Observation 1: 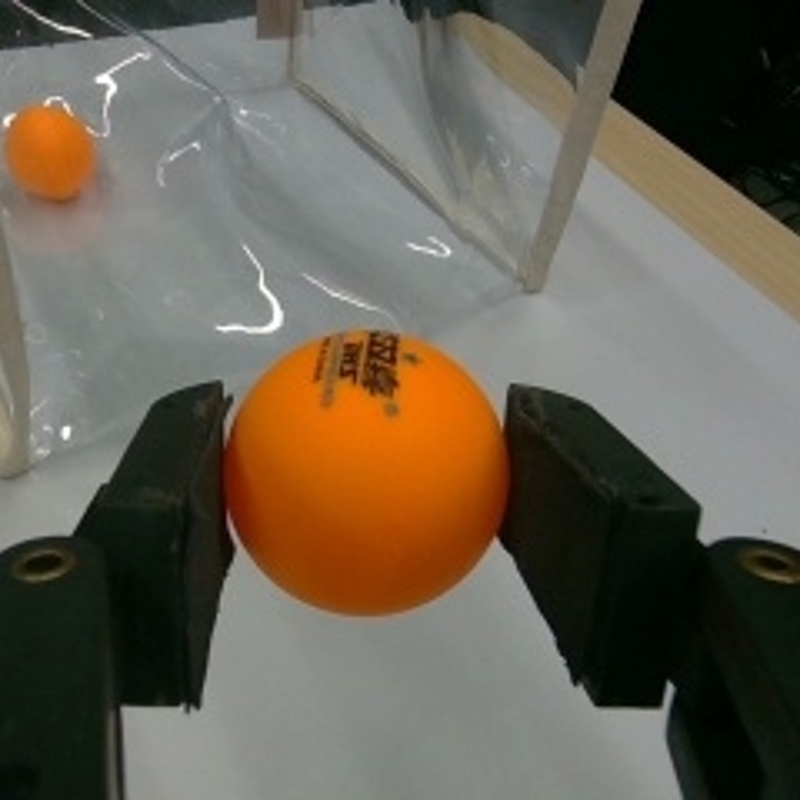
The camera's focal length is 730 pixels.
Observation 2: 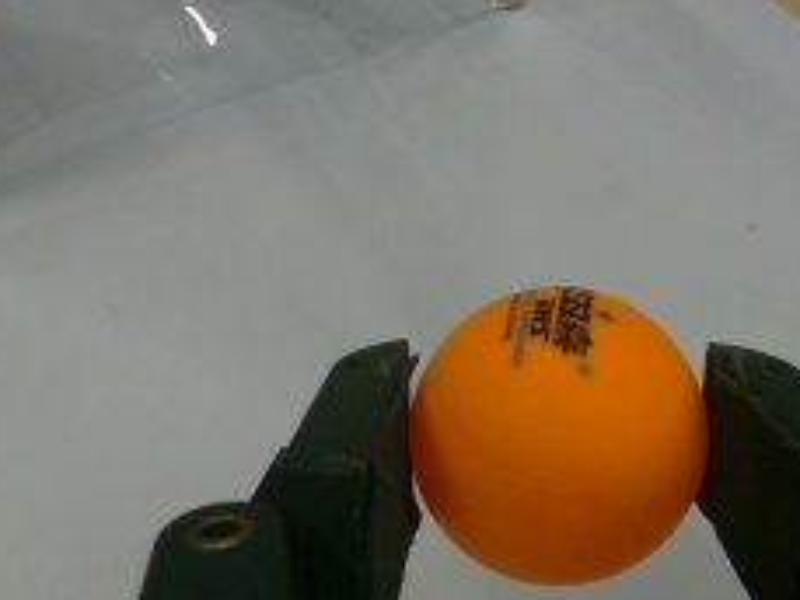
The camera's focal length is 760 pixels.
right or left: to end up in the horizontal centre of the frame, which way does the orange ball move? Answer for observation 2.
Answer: left
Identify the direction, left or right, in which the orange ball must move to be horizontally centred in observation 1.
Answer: right
